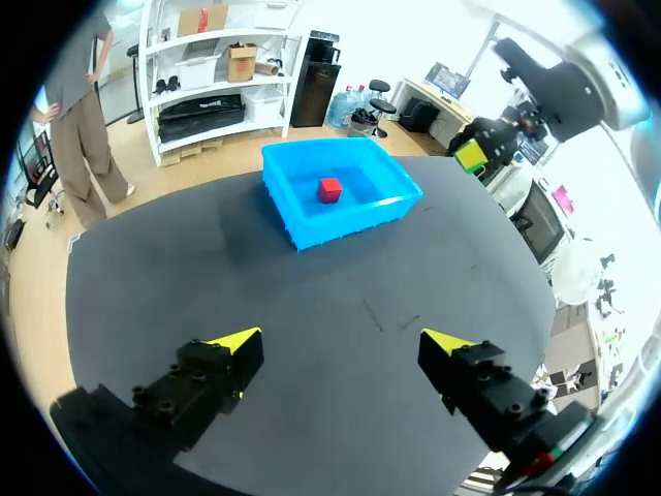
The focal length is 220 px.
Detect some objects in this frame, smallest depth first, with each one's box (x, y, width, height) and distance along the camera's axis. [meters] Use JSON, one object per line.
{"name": "red cube", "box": [318, 178, 24, 26], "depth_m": 0.335}
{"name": "blue plastic bin", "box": [262, 137, 160, 114], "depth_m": 0.416}
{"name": "black bag", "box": [159, 94, 86, 49], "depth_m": 1.084}
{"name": "cardboard box", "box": [161, 149, 20, 17], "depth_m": 1.158}
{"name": "cardboard box", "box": [181, 143, 21, 15], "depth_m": 1.218}
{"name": "white plastic storage box", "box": [242, 86, 42, 36], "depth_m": 1.276}
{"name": "cardboard box", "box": [201, 136, 22, 14], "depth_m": 1.326}
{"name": "black office chair", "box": [369, 80, 28, 58], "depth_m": 1.732}
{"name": "blue water bottle", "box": [326, 86, 30, 42], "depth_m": 1.735}
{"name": "black stool", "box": [370, 98, 27, 40], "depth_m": 1.761}
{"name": "white desk", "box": [388, 76, 85, 72], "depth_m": 2.107}

